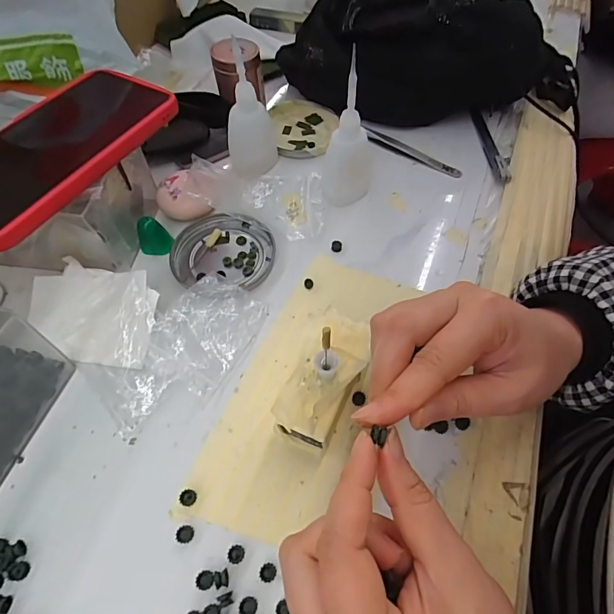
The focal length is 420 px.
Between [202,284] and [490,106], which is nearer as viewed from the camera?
[202,284]

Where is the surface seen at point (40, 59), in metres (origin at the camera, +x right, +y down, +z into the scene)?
(-0.231, -0.218, 0.381)

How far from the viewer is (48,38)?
379 millimetres

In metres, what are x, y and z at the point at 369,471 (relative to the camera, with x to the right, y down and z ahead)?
(0.025, 0.065, 0.166)

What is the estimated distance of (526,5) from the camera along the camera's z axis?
35.1 centimetres

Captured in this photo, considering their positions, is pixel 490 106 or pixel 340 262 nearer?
pixel 340 262

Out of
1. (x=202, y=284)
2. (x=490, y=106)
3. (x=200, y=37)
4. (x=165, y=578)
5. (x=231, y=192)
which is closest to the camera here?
(x=165, y=578)

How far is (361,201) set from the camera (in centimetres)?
36.6

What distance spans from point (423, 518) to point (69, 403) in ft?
0.768

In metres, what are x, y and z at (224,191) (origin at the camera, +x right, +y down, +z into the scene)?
(-0.069, -0.100, 0.362)

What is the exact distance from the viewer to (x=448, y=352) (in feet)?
0.604

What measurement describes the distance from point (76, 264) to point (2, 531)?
0.168 metres

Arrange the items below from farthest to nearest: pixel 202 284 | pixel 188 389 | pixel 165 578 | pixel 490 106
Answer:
pixel 490 106 > pixel 202 284 > pixel 188 389 > pixel 165 578

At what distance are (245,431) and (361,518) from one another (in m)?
0.131

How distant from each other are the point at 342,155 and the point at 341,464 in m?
0.227

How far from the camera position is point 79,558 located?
0.243 meters

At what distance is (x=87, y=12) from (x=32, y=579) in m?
0.437

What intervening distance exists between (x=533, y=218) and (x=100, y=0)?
0.439m

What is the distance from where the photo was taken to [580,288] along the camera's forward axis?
0.811 feet

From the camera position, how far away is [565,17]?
537 mm

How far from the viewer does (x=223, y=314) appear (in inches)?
11.82

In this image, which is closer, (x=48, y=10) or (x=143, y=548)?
(x=143, y=548)

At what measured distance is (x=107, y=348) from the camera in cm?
29.7
